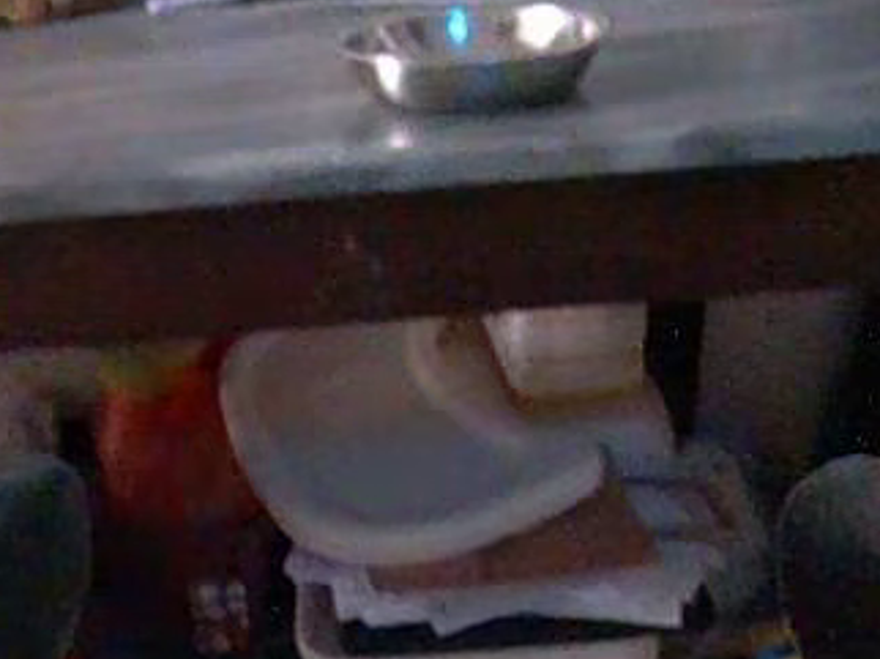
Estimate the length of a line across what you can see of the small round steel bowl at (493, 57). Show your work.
Actual size ≈ 11.4 cm
Edge pixels: (345, 57), (591, 57)
Size in the image = 591 − 345 = 246 px
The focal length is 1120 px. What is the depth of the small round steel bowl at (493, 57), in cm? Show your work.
Depth = focal length × actual size ÷ size in the image = 1120 × 11.4 ÷ 246 = 51.9 cm
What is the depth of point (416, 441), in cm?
99.8
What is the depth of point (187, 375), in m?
1.07
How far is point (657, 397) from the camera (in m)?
1.05
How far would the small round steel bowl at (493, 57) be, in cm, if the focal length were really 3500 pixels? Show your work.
Depth = focal length × actual size ÷ size in the image = 3500 × 11.4 ÷ 246 = 162.2 cm
